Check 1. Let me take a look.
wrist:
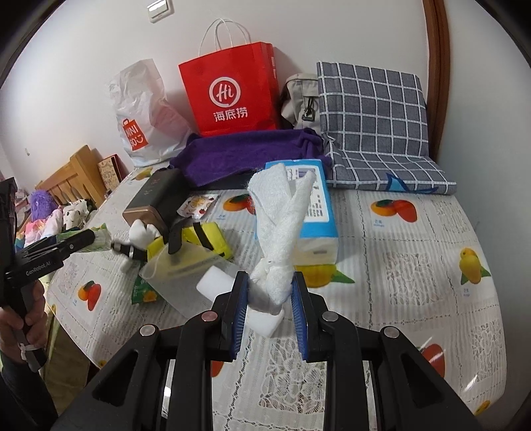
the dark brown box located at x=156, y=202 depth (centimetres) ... 29.6
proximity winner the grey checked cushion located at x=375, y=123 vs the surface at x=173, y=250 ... surface at x=173, y=250
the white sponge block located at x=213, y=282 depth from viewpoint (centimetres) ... 17.3
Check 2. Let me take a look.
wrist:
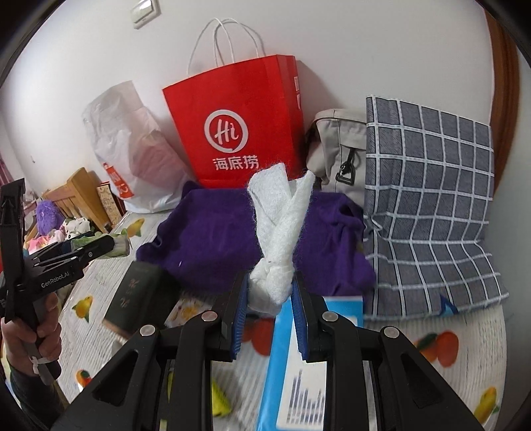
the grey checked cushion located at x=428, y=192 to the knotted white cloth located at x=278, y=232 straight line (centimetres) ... 25.9
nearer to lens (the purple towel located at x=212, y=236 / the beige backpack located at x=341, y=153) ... beige backpack
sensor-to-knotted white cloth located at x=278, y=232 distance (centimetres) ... 11.6
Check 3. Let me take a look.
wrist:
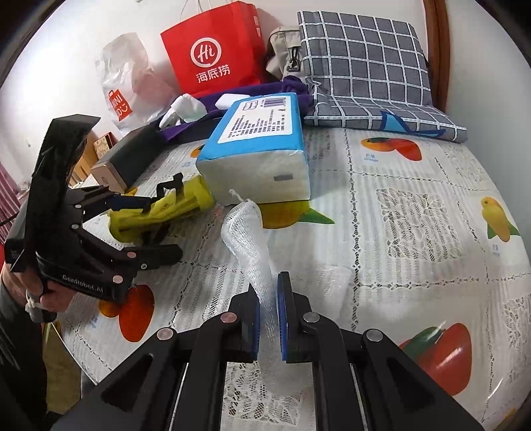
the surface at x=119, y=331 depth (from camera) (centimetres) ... 12.5
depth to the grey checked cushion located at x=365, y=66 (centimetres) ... 27.1
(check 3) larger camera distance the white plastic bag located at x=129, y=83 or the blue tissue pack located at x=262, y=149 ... white plastic bag
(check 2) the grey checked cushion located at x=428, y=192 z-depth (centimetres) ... 23.1
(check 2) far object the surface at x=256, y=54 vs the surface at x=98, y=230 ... surface at x=98, y=230
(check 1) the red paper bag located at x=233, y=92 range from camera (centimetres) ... 43.0
